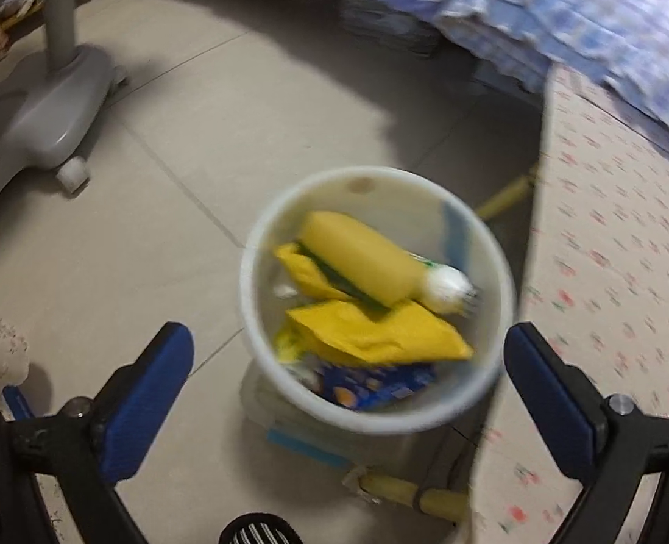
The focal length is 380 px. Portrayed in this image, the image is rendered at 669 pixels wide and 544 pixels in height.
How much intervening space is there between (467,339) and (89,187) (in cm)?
67.3

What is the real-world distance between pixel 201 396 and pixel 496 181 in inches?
25.96

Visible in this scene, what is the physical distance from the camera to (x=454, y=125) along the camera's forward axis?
29.38 inches

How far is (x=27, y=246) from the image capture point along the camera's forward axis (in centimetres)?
51.7

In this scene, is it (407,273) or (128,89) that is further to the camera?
(128,89)

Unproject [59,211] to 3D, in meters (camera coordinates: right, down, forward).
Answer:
(-0.514, -0.093, 0.555)

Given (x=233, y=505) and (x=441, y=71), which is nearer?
(x=233, y=505)

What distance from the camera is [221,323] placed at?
1.712 feet

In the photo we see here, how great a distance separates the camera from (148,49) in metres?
0.77

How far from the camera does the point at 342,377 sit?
262 mm

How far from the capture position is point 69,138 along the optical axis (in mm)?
525

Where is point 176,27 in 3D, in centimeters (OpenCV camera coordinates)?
(-45.5, -66.6, 81.8)

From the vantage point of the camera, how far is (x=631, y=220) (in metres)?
0.28

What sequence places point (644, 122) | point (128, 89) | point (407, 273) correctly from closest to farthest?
1. point (407, 273)
2. point (644, 122)
3. point (128, 89)

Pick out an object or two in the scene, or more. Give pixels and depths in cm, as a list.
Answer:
- cherry-print cloth (637, 296): 24.9 cm
- blue packet (369, 383): 25.8 cm
- white trash bin (245, 289): 21.9 cm
- white bottle (445, 289): 27.2 cm
- yellow wrapper (381, 335): 23.4 cm
- yellow sponge (356, 258): 25.0 cm

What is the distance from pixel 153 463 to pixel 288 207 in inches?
16.44

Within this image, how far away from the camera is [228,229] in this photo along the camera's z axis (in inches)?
23.02

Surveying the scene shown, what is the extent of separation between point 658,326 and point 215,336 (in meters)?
0.53
